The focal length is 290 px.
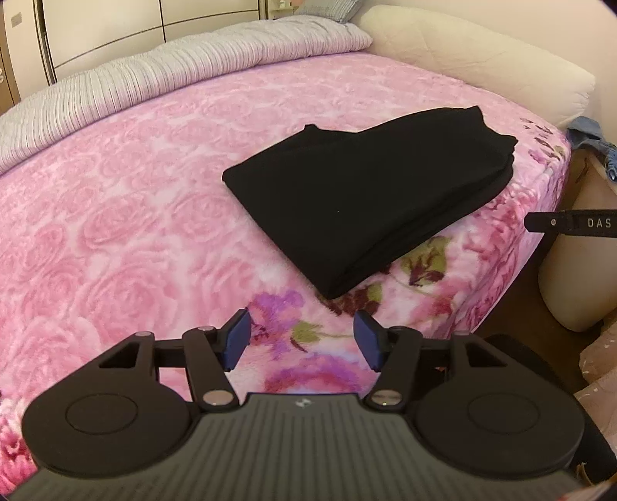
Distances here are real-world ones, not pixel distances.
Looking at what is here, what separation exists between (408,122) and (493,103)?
1.741ft

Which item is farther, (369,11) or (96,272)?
(369,11)

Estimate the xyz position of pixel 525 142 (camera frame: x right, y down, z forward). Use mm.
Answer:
(489, -229, 476)

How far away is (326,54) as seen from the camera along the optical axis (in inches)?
39.13

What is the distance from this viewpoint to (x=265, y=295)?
0.232 m

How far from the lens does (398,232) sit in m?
0.256

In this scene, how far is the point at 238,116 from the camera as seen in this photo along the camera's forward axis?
54.1 cm

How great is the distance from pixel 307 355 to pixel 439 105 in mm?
678

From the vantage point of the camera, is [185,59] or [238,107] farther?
[185,59]

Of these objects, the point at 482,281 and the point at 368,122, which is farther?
the point at 368,122

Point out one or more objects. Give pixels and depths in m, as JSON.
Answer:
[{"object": "pink rose-patterned bed", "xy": [116, 216], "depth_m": 0.328}, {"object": "black garment", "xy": [366, 200], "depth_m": 0.285}, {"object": "cream padded headboard", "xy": [482, 66], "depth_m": 0.761}, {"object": "striped grey duvet", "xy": [174, 73], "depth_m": 0.709}]

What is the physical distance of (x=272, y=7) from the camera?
150.9 centimetres

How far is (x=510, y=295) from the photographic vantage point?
2.723 feet

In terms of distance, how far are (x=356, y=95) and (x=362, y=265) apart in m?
0.551

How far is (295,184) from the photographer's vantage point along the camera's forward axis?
1.022 ft

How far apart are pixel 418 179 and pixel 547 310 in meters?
0.943

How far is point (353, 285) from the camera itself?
0.232 m

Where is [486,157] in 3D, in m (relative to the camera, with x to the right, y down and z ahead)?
(0.260, -0.126, 0.346)
